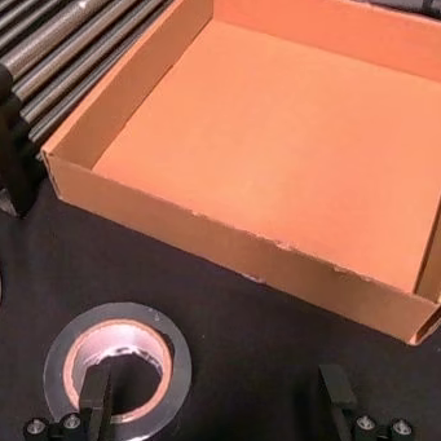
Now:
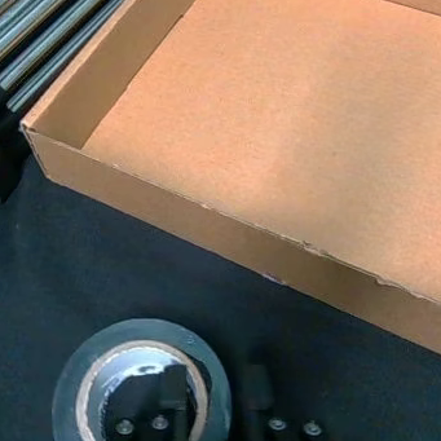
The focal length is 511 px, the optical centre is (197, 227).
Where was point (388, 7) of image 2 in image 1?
[345, 60]
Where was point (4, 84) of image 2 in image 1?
[28, 118]
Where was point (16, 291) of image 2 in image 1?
[33, 290]
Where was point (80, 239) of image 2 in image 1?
[88, 248]
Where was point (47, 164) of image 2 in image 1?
[60, 186]
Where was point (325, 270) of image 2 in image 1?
[293, 264]
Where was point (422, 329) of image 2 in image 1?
[373, 311]
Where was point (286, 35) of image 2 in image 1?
[260, 82]
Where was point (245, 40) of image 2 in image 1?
[225, 86]
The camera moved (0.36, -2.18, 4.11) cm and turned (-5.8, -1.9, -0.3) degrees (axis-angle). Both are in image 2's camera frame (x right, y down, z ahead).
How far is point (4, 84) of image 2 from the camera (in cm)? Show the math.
In image 1: (28, 118)
Lens distortion: small
Corrected for the turn = (28, 118) rotated by (5.8, 1.9, 0.3) degrees = (43, 63)
Shift in x = 43 - 4 = 39 px
Pixels from centre = 43 - 197 = -154 px
Depth = (focal length · move right - pixels from centre · move ahead) / shift = (511 · 0.36 - (-154) · 4.11) / 39 = (183.96 - (-632.94)) / 39 = 816.9 / 39 = 20.9 cm
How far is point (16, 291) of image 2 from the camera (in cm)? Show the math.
In image 1: (33, 290)
Lens distortion: small
Corrected for the turn = (33, 290) rotated by (5.8, 1.9, 0.3) degrees = (52, 237)
Shift in y = 237 - 291 = -54 px
Pixels from centre = 237 - 227 = 10 px
Depth = (focal length · move down - pixels from centre · move ahead) / shift = (511 · (-2.18) - 10 · 4.11) / (-54) = (-1113.98 - 41.1) / (-54) = -1155.08 / (-54) = 21.4 cm
